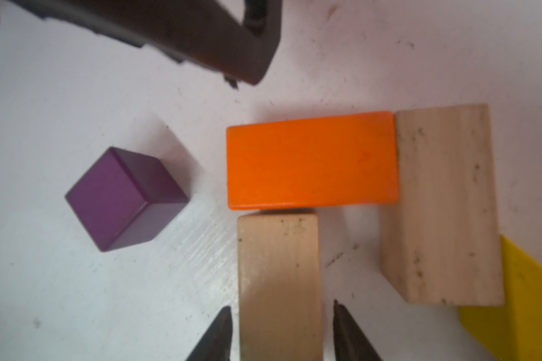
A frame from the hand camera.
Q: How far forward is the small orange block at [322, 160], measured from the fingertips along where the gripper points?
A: 1.4 centimeters in the pointing direction.
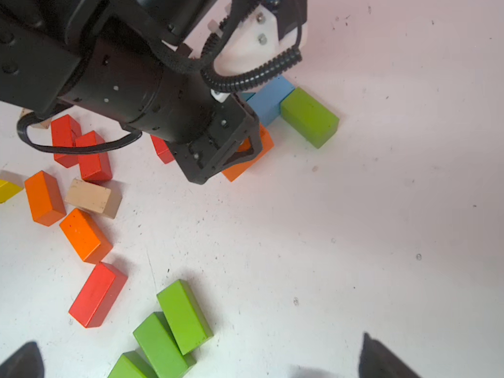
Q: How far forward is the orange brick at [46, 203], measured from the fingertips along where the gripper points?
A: 28.8 centimeters in the pointing direction.
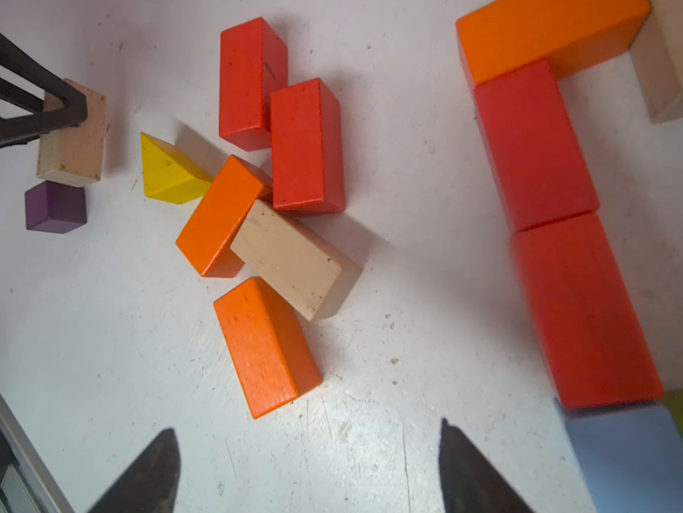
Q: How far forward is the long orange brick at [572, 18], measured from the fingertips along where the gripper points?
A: 10.2 centimeters in the pointing direction.
